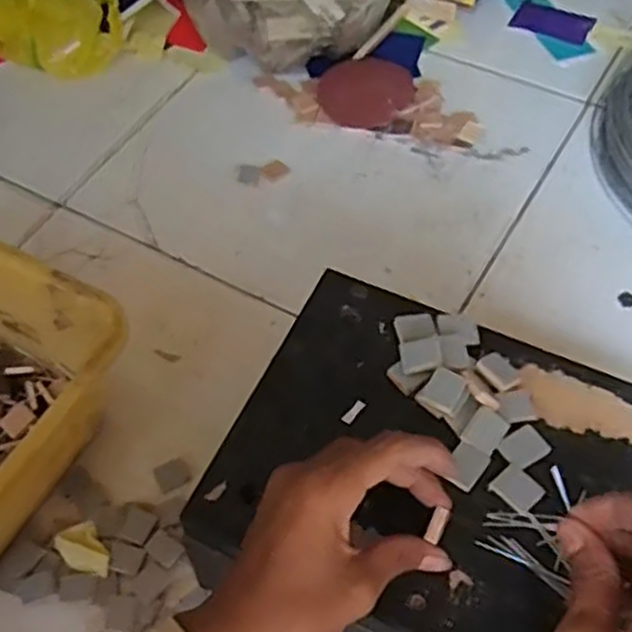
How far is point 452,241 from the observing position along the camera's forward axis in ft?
2.319

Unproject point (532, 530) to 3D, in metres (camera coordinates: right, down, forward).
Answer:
(0.119, 0.119, 0.418)

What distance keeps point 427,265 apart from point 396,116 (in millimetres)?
187

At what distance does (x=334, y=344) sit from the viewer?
19.06 inches

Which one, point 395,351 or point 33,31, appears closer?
point 395,351

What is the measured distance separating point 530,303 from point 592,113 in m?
0.255

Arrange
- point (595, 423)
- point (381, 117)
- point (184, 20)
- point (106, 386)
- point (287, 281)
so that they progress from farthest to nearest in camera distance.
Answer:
point (184, 20), point (381, 117), point (287, 281), point (106, 386), point (595, 423)

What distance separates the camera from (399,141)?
77.9 cm

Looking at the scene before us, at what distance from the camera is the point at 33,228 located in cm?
70.1

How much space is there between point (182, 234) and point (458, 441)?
1.216 ft

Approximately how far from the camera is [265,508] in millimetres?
371

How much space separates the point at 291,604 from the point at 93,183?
20.74 inches

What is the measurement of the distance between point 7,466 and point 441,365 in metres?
0.272

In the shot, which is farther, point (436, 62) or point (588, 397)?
point (436, 62)

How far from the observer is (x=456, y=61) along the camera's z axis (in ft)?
2.839

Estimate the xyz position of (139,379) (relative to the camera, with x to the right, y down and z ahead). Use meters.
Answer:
(-0.147, 0.053, 0.609)

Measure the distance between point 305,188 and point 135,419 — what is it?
0.290 m

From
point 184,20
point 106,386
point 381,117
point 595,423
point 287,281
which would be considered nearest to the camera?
point 595,423

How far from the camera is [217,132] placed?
782 mm

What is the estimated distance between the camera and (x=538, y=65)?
0.867 metres

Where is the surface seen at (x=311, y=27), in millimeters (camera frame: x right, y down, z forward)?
(-6, -288, 771)

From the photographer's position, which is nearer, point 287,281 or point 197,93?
point 287,281

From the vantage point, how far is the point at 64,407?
465 mm
